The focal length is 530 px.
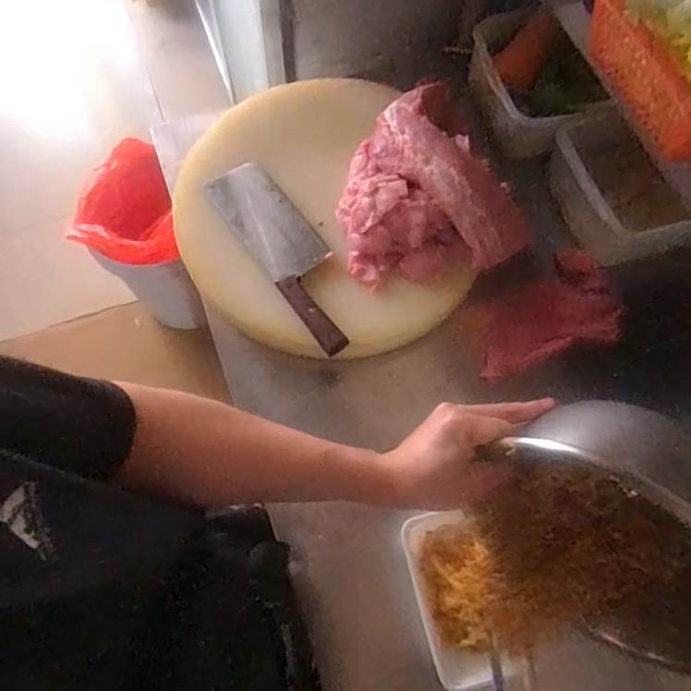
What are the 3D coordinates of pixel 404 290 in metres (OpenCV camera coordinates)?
(0.071, -0.067, 0.651)

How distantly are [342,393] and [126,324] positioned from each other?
1.040 metres

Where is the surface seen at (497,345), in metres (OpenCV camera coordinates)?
(0.190, 0.001, 0.667)

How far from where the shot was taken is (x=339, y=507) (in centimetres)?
61.2

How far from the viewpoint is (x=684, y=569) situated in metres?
0.445

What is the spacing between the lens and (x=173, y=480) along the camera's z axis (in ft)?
1.251

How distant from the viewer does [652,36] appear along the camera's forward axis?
1.470 ft

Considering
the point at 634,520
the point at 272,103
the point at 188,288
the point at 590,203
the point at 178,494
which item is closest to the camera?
the point at 178,494

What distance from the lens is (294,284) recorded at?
644mm

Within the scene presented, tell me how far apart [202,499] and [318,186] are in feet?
1.851

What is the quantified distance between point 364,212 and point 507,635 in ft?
1.541

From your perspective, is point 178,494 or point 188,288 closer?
point 178,494

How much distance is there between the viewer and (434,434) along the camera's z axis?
0.419 metres

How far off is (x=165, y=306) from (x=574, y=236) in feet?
3.752

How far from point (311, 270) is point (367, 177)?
0.138m

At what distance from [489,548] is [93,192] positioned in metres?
1.173

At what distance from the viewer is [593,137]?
0.703 meters

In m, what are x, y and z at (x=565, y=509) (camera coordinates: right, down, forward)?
(0.193, 0.144, 0.469)

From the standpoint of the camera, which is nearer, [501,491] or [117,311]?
[501,491]

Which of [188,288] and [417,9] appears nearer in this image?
[417,9]

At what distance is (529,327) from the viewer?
26.39 inches

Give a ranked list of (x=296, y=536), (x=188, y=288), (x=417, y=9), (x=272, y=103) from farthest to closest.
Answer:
(x=188, y=288) → (x=417, y=9) → (x=272, y=103) → (x=296, y=536)

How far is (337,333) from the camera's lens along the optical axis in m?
0.623
